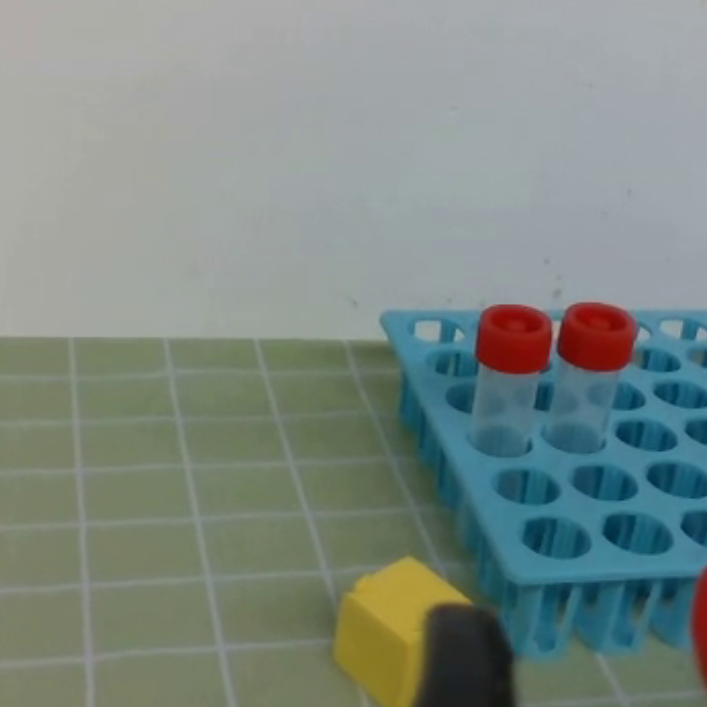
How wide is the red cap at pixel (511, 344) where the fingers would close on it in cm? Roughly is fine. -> 3
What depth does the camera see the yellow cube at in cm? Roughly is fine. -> 45
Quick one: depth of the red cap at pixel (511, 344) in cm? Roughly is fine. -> 49
